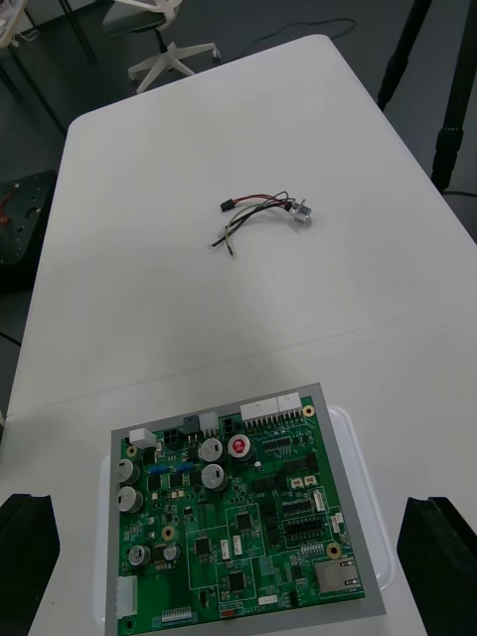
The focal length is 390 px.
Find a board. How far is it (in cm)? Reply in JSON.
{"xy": [255, 509], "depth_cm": 29.1}
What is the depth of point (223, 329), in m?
0.572
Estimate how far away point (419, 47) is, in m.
2.233
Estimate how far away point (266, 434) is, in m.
0.318
